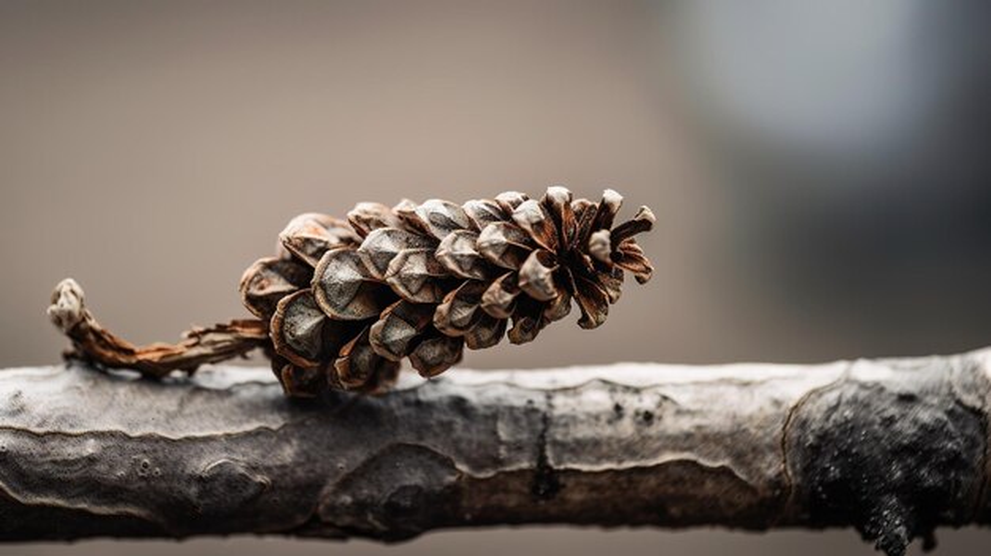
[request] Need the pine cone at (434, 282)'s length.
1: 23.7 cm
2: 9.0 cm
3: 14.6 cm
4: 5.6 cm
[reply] 4: 5.6 cm
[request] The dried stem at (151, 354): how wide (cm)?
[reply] 0.5 cm.
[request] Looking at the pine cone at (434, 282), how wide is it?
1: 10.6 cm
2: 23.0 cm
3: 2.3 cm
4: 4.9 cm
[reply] 3: 2.3 cm
